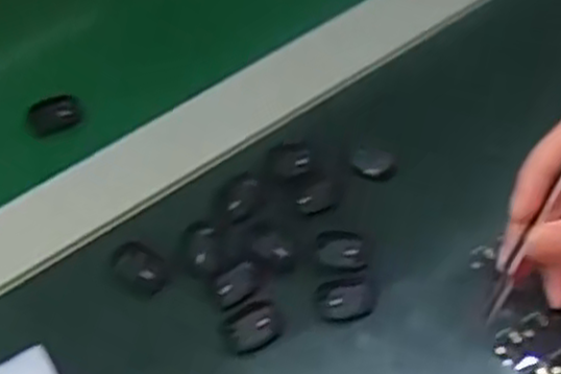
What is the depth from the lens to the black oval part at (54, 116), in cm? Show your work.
Edge pixels: (26, 124), (81, 106)
Real span across the view ≈ 3.2 cm
Span in the image = √((81 − 26)² + (124 − 106)²) = 58 px
Focal length ≈ 810 px
Depth = focal length × real span / span in the image = 810 × 3.2 / 58 = 44.7 cm
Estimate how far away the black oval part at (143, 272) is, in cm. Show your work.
Edge pixels: (116, 249), (162, 288)
Real span across the view ≈ 2.9 cm
Span in the image = √((162 − 116)² + (288 − 249)²) = 60 px
Depth = focal length × real span / span in the image = 810 × 2.9 / 60 = 39.1 cm
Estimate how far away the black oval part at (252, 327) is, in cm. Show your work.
Edge pixels: (225, 341), (281, 314)
Real span across the view ≈ 2.8 cm
Span in the image = √((281 − 225)² + (341 − 314)²) = 62 px
Depth = focal length × real span / span in the image = 810 × 2.8 / 62 = 36.6 cm
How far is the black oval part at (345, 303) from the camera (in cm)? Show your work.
Edge pixels: (315, 299), (375, 299)
Real span across the view ≈ 2.8 cm
Span in the image = 375 − 315 = 60 px
Depth = focal length × real span / span in the image = 810 × 2.8 / 60 = 37.8 cm
